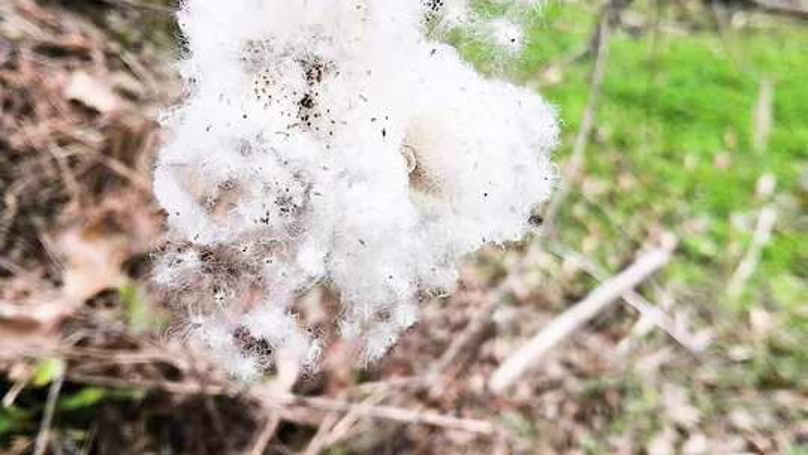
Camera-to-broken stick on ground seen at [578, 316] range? 153 centimetres from the camera.
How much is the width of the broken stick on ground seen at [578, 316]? I'd estimate 2 centimetres.
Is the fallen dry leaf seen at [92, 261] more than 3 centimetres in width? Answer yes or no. yes
